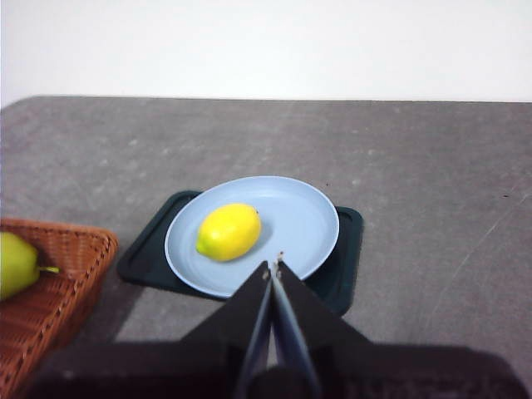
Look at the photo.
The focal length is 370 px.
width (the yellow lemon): 61 mm
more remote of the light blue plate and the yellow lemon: the light blue plate
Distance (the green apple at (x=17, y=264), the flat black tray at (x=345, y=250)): 347 mm
